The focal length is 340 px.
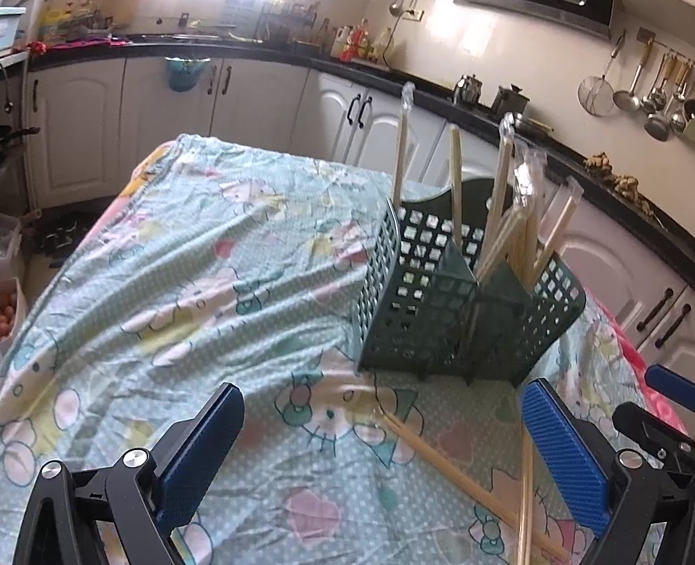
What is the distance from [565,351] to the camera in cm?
36.3

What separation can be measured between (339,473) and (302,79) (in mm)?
1582

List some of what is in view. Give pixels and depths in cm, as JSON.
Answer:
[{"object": "basket", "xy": [463, 308], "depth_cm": 23.6}, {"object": "table", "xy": [167, 297], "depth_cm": 27.4}]

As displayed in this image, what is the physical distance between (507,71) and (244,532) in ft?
5.400

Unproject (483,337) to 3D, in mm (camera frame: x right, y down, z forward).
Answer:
(109, 44, 260)

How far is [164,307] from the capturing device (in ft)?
0.864

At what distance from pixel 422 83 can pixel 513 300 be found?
3.987 feet

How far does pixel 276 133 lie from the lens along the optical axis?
4.911 ft

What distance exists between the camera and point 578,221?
0.656m

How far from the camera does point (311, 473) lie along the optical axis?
0.193 meters

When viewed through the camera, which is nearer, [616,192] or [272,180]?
[272,180]

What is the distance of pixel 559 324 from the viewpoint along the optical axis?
25.6 cm

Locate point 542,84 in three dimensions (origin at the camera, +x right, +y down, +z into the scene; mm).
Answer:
(769, -823, 1066)

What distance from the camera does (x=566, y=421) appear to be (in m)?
0.079

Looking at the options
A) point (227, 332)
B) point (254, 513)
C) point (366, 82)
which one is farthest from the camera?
point (366, 82)

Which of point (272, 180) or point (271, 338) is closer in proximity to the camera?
point (271, 338)

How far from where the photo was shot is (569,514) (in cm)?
18.9

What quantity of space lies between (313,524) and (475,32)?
1812mm
